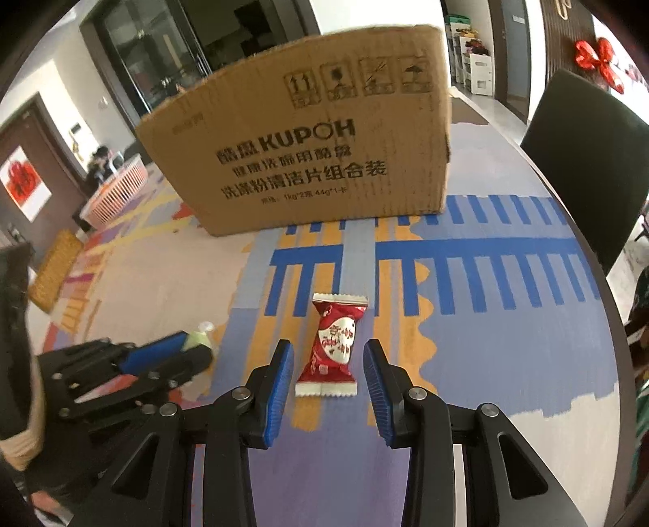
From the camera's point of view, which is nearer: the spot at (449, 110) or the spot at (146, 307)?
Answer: The spot at (449, 110).
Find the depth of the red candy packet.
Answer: It's roughly 13.8 cm from the lens.
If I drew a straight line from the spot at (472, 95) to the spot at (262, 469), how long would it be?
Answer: That's roughly 368.1 cm.
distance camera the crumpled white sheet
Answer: This image doesn't seem to have a crumpled white sheet in it.
